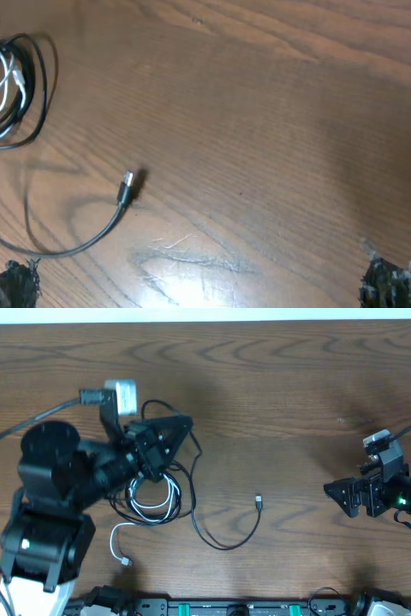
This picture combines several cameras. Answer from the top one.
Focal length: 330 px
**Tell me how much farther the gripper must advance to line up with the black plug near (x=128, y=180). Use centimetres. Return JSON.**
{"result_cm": 21.4}

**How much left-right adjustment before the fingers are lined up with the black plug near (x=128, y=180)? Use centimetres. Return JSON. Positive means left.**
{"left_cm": 6.3}

